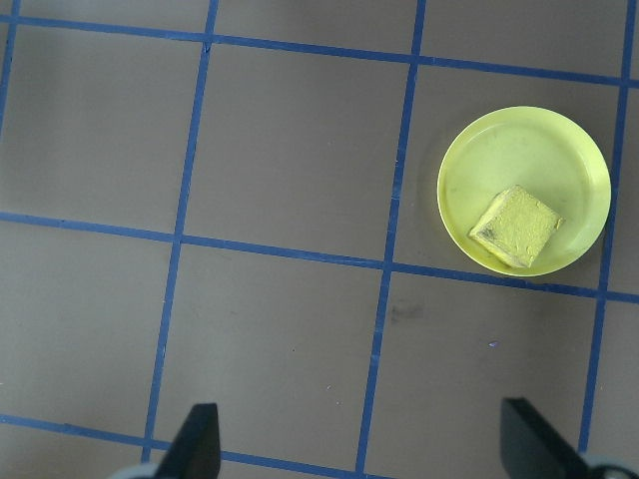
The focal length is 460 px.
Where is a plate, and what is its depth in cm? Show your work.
Pixel: (529, 147)
Edges: (463, 130), (584, 251)
Size in the image = √((584 - 463)² + (251 - 130)²) = 171 px
True size ≈ 18.4 cm
Depth = focal length · true size / size in the image = 460 · 18.4 / 171 = 49.5 cm
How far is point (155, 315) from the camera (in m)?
0.53
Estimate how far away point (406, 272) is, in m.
0.52
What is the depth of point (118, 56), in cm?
54.1
